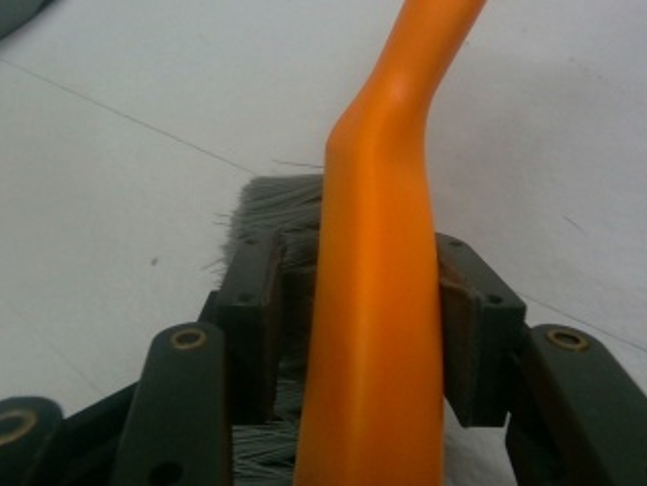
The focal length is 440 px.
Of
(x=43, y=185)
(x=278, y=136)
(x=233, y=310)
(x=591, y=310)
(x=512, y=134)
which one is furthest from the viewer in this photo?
(x=43, y=185)

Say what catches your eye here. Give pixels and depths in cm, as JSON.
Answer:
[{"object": "orange handle", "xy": [377, 304], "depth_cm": 8.0}, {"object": "bristles", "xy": [273, 203], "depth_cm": 15.4}]

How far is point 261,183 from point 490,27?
0.345 feet

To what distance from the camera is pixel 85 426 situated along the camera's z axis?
58 mm

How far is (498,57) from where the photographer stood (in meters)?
0.161

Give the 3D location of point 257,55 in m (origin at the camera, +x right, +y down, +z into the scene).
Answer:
(-0.029, -0.083, 0.193)

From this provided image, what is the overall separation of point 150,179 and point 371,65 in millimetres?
99

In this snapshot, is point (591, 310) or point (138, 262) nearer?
point (591, 310)

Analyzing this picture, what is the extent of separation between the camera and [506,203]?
0.445 ft

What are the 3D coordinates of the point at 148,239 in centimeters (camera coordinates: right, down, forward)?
(-6.5, -0.1, 16.2)

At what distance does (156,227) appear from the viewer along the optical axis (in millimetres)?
164

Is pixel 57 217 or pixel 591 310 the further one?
pixel 57 217

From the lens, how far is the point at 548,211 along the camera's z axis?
5.19 inches

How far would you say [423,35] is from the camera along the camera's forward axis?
0.106 meters

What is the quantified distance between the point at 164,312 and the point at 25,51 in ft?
0.653

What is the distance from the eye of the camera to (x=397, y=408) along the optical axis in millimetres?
72

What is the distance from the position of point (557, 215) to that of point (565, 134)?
0.030 meters

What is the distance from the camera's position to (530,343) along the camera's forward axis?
7.0cm
